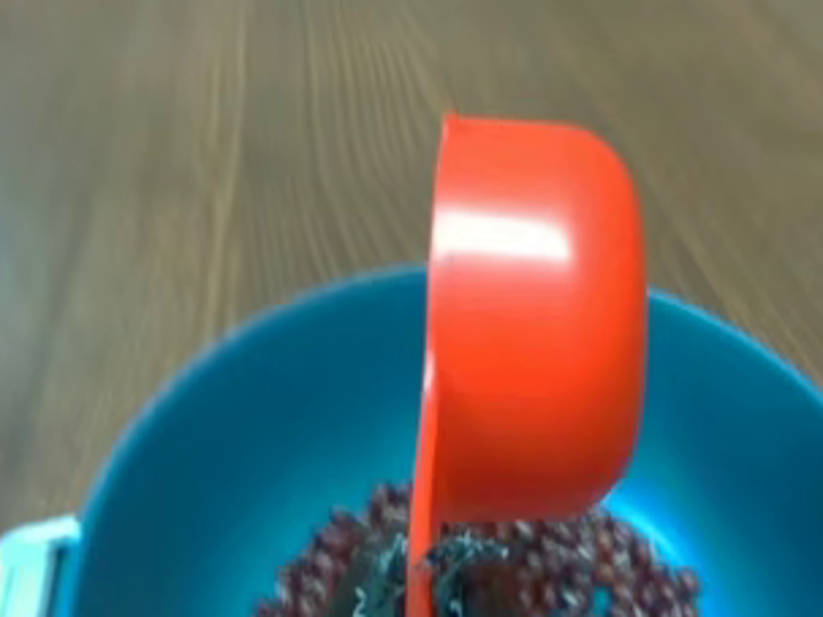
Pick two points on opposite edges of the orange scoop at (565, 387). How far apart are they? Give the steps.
True size ≈ 2.8 cm
Edge pixels: (426, 376), (642, 393)
Size in the image = √((642 - 426)² + (393 - 376)²) = 217 px
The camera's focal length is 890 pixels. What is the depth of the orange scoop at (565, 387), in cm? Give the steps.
Distance = focal length × true size / size in the image = 890 × 2.8 / 217 = 11.5 cm
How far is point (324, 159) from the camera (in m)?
0.475
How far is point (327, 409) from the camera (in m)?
0.241
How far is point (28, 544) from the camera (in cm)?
26.7
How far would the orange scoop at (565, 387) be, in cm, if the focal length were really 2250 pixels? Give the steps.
Distance = focal length × true size / size in the image = 2250 × 2.8 / 217 = 29.0 cm
